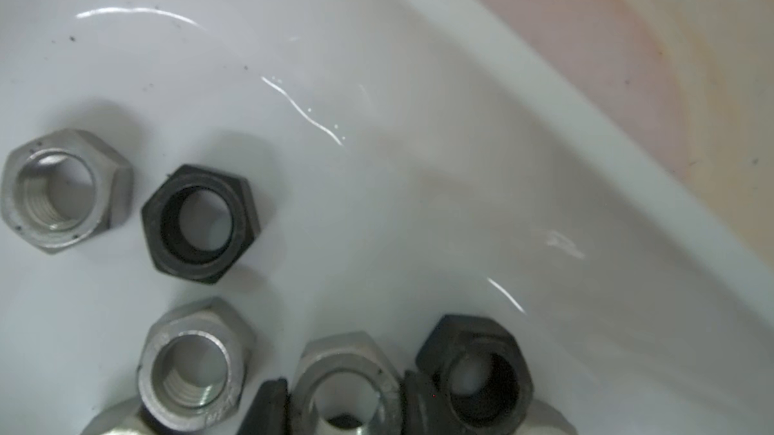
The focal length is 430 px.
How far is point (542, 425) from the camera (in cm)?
10.0
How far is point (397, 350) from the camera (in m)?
0.111
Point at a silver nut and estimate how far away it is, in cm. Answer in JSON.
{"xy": [55, 222], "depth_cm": 10.0}
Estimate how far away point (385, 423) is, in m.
0.089
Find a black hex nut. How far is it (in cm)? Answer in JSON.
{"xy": [180, 260], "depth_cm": 9.9}
